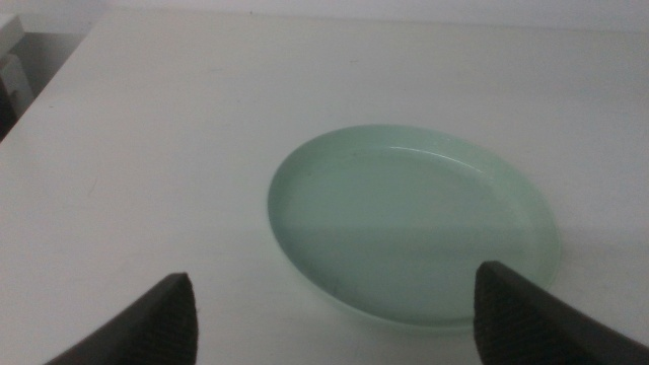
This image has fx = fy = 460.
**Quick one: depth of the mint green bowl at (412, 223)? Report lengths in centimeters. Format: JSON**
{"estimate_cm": 30.3}

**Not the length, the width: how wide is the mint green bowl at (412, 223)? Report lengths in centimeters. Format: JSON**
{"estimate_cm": 18.1}

